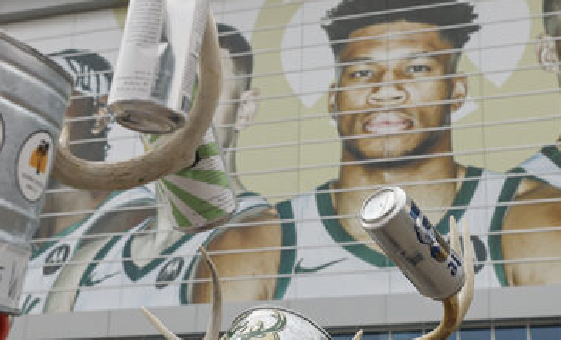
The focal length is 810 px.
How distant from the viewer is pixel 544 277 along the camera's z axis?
21570 mm

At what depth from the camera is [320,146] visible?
82.2 feet

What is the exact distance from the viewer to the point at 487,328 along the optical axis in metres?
20.9

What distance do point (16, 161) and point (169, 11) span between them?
2.24ft

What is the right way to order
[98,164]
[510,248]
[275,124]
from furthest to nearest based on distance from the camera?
[275,124] → [510,248] → [98,164]

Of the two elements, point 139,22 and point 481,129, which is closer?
point 139,22

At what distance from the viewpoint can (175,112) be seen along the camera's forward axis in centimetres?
158

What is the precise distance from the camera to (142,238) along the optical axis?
25.2m

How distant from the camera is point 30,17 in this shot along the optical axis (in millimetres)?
30908

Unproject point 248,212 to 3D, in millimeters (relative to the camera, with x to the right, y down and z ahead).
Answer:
(-988, 1319, 24939)

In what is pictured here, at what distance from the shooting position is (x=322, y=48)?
87.1 feet

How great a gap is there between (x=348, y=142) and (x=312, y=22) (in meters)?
4.72

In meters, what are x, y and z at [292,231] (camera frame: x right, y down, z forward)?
(0.37, 1.82, 24.01)

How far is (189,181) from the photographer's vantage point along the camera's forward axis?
213 cm

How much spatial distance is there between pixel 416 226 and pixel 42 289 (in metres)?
24.5

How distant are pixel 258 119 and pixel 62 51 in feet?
27.0

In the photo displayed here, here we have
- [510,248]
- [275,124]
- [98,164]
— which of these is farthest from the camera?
[275,124]

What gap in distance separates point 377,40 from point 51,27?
12.2 m

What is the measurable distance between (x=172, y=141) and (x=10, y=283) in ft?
1.87

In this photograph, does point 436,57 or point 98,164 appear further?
point 436,57

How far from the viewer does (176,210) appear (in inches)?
86.7

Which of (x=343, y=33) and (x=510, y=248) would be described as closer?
(x=510, y=248)

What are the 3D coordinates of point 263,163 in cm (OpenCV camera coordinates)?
(-52, -19, 2545)
